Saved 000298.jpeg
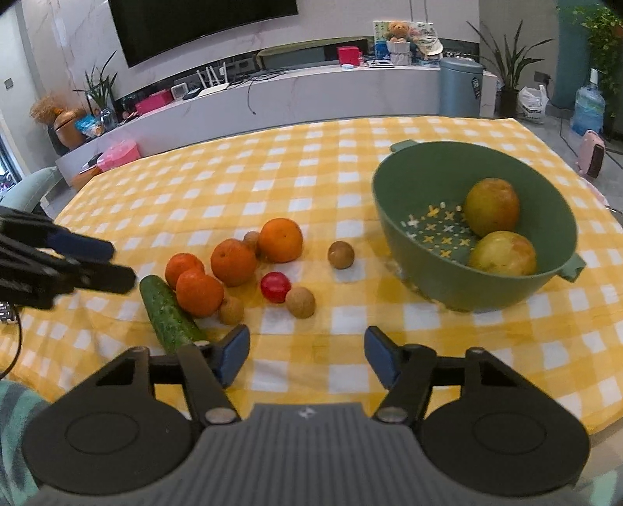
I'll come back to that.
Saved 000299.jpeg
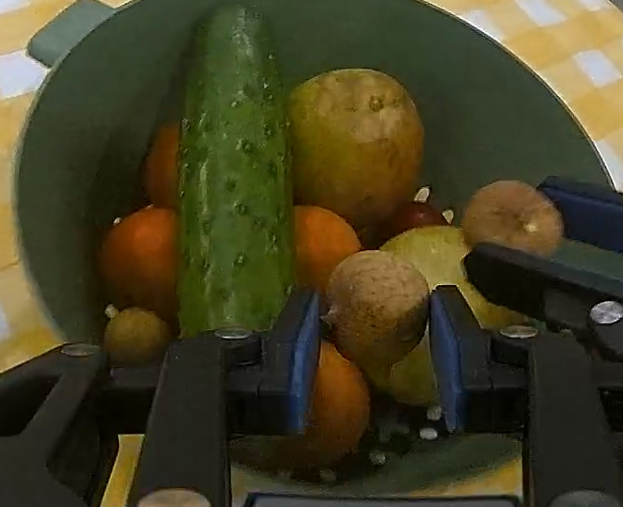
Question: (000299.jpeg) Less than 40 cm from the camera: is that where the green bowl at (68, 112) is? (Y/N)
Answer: Y

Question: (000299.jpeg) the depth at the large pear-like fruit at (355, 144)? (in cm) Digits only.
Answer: 24

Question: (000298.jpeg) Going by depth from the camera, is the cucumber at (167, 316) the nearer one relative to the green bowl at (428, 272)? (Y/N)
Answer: N

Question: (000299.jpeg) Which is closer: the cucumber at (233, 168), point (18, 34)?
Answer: cucumber at (233, 168)

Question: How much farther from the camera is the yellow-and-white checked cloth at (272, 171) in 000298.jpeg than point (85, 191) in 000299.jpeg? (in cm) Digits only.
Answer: 21

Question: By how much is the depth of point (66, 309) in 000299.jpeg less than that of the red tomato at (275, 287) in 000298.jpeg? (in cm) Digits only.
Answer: 7

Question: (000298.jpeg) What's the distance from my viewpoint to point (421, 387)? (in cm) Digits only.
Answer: 7

